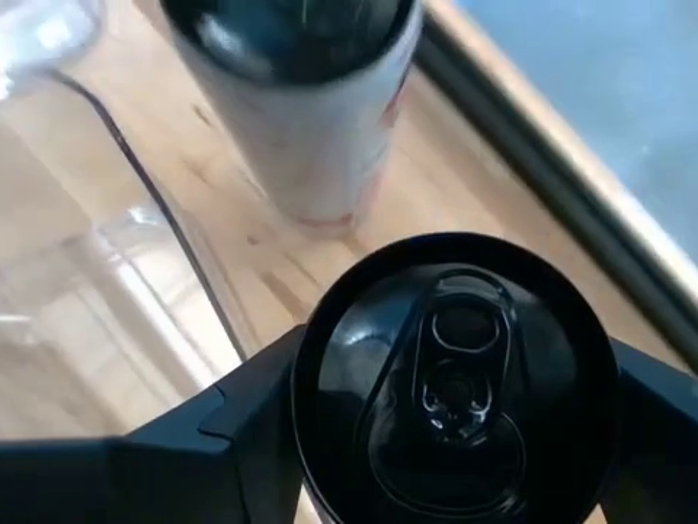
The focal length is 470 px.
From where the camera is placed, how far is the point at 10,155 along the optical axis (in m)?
0.26

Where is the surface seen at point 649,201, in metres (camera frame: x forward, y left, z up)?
(1.150, -0.782, 0.157)

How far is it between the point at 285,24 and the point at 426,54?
181 millimetres

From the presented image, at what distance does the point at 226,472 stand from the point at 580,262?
0.23m

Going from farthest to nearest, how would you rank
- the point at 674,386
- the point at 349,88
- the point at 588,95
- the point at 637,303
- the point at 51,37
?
the point at 588,95 > the point at 51,37 > the point at 637,303 > the point at 349,88 > the point at 674,386

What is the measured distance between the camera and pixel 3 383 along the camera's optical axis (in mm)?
240

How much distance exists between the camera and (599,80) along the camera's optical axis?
1.20m

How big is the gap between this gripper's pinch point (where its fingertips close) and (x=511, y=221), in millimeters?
164

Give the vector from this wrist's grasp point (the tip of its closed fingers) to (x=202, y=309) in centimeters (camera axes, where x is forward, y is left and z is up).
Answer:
(13.7, 9.4, -0.5)

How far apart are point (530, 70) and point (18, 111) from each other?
1.22 meters

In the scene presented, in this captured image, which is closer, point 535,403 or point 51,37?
point 535,403

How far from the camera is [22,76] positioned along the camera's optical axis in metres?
0.26

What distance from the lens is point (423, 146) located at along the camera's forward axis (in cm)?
25.8

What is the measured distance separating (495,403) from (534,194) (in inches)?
7.99

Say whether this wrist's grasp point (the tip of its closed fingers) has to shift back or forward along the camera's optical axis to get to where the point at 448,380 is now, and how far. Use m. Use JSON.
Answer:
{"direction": "back", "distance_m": 0.031}

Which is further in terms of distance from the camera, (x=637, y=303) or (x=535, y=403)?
(x=637, y=303)

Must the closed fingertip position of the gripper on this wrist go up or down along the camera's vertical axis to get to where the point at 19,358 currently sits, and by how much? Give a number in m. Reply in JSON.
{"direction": "down", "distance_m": 0.028}

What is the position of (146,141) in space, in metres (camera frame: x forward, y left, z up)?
(0.258, 0.106, 0.063)

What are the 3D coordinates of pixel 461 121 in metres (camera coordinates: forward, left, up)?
(0.259, -0.064, 0.079)

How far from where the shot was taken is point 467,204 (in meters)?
0.25

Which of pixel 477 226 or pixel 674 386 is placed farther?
pixel 477 226

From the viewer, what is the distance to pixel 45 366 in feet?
0.79

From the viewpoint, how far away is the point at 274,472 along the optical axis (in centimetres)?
7.8

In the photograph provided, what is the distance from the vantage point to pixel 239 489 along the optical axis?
66 mm

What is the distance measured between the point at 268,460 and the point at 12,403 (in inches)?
8.72

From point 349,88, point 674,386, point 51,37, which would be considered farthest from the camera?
point 51,37

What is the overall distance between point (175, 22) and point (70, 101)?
0.653 feet
